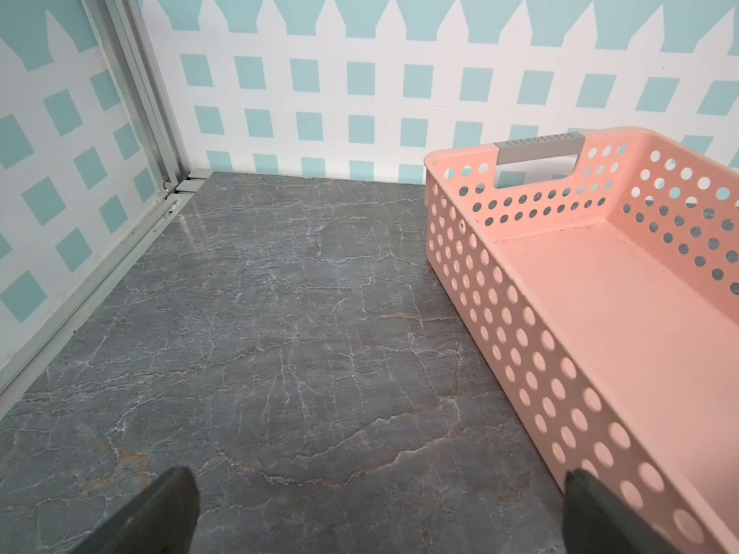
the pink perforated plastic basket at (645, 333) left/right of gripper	right
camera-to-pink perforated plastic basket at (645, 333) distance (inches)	10
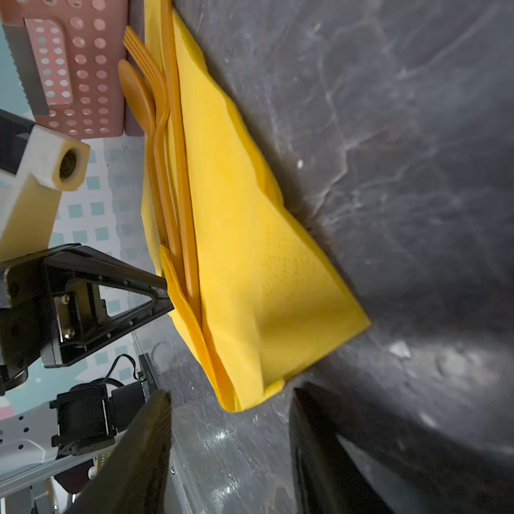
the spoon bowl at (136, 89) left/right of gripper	left
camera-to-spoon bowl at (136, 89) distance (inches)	7
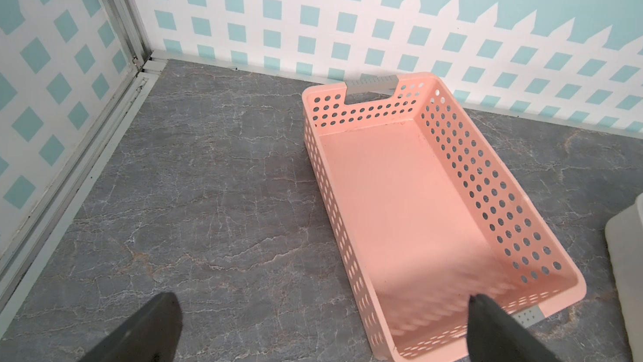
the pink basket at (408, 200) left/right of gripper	right
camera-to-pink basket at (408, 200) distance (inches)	16
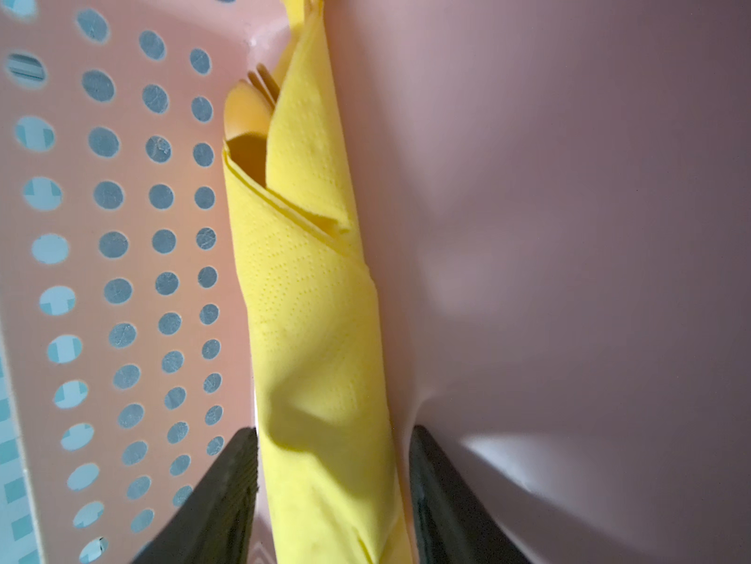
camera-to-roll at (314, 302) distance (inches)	3
